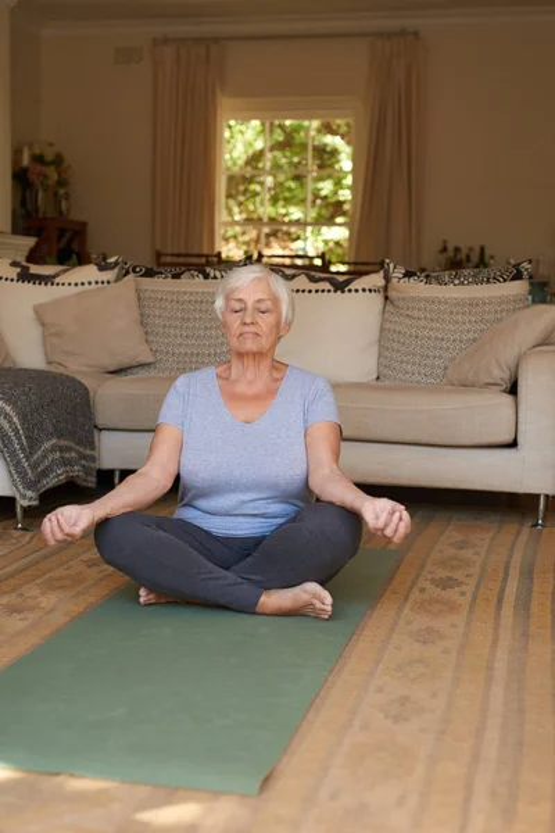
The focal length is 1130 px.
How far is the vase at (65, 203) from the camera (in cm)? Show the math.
Edge pixels: (63, 189), (65, 217)
Physical size: about 22.9 cm
Size in the image = sqrt((65 - 63)^2 + (217 - 189)^2) = 28 px
Depth = focal length * physical size / size in the image = 1130 * 22.9 / 28 = 924.2 cm
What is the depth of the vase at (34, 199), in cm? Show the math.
Edge pixels: (34, 185), (33, 217)
Physical size: about 25.0 cm
Size in the image = sqrt((34 - 33)^2 + (217 - 185)^2) = 32 px
Depth = focal length * physical size / size in the image = 1130 * 25.0 / 32 = 882.8 cm
